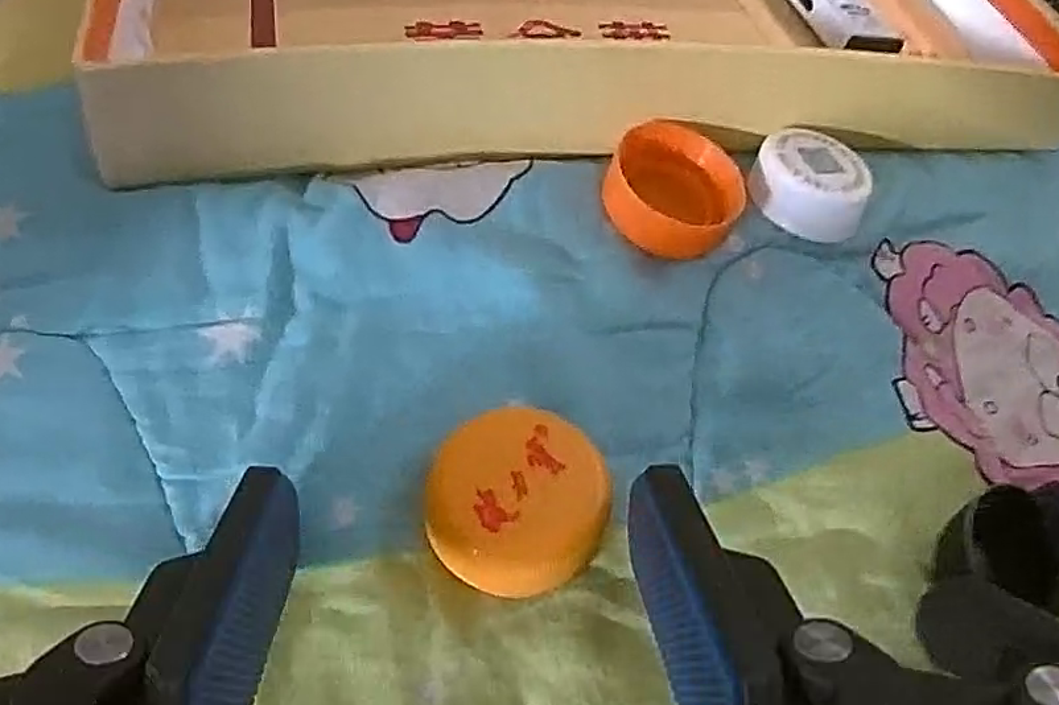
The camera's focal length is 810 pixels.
Do you think the yellow-orange cap at pixel (x=519, y=499) is too wide for the gripper fingers if they open to 6 cm? (Y/N) Answer: N
What displacement of the orange cap at pixel (x=674, y=189), in camera-frame left/right, up/down and forward/back, would make it coincide with the shallow cardboard tray at pixel (x=585, y=127)? Roughly is fine. Answer: 2 cm left, 1 cm up, 0 cm back
Direction check: does moving the shallow cardboard tray at pixel (x=585, y=127) to the white cap at pixel (x=812, y=182) mean going left or right in the image? Answer: right
